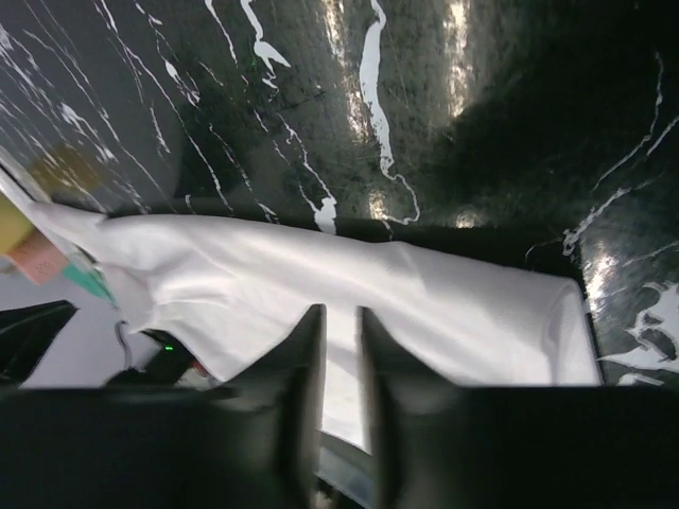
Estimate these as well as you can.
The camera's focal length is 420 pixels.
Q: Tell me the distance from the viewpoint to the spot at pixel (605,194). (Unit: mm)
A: about 99 mm
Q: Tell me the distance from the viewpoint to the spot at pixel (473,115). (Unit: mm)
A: about 104 mm
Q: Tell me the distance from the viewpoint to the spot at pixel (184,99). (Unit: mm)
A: about 171 mm
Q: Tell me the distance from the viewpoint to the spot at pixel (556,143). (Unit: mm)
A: about 97 mm
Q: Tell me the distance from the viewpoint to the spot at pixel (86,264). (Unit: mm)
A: about 609 mm
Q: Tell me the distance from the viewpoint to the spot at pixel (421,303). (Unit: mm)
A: about 162 mm
